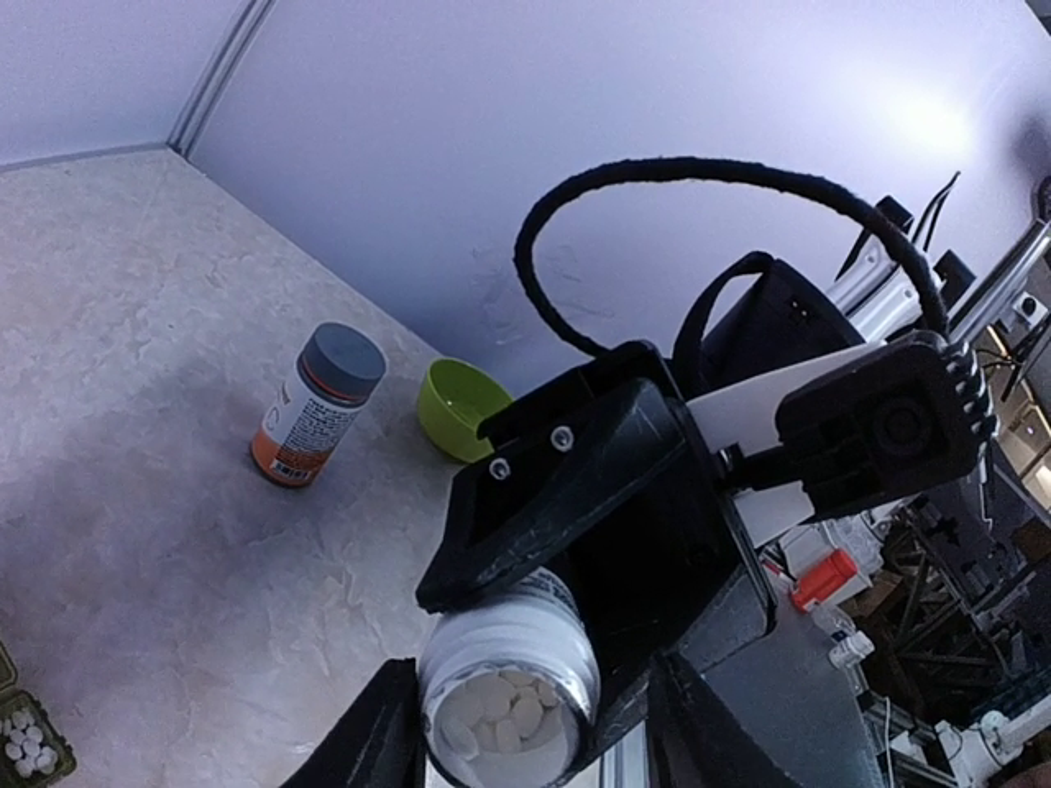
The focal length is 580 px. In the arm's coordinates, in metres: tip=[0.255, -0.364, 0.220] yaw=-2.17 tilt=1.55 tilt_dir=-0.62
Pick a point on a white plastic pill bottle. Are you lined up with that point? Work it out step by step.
White plastic pill bottle: pixel (509, 668)
Where the gripper would land if lowered straight down: (534, 681)
Offset right in the image ≈ -0.014 m
Offset up in the image ≈ -0.010 m (measured in the arm's xy plane; from this camera angle, the point appears above the landing spot)
Image right, in the arm's axes = (cos(yaw), sin(yaw)) = (cos(-2.17), sin(-2.17)) = (-0.564, -0.826)
Image up, in the arm's axes = (-sin(yaw), cos(yaw)) = (0.826, -0.564)
Move = offset right * image right + offset up * image up = -0.014 * (-0.564, -0.826) + (-0.010) * (0.826, -0.564) = (0.000, 0.017) m
Goal = tip + move = (0.255, -0.364) + (0.000, 0.017) = (0.255, -0.347) m
Distance to move = sqrt(0.000^2 + 0.017^2) = 0.017 m
Lined up (within 0.02 m)? 0.017 < 0.02, so yes
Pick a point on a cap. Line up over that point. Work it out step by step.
Cap: pixel (345, 361)
Where the gripper would land if lowered straight down: (534, 681)
Offset right in the image ≈ -0.060 m
Offset up in the image ≈ 0.244 m
Image right, in the arm's axes = (cos(yaw), sin(yaw)) = (cos(-2.17), sin(-2.17)) = (-0.564, -0.826)
Image up, in the arm's axes = (-sin(yaw), cos(yaw)) = (0.826, -0.564)
Move = offset right * image right + offset up * image up = -0.060 * (-0.564, -0.826) + 0.244 * (0.826, -0.564) = (0.235, -0.088) m
Goal = tip + move = (0.255, -0.364) + (0.235, -0.088) = (0.490, -0.452) m
Distance to move = sqrt(0.235^2 + (-0.088)^2) = 0.251 m
Already lined up (within 0.02 m)? 0.251 >= 0.02, so no
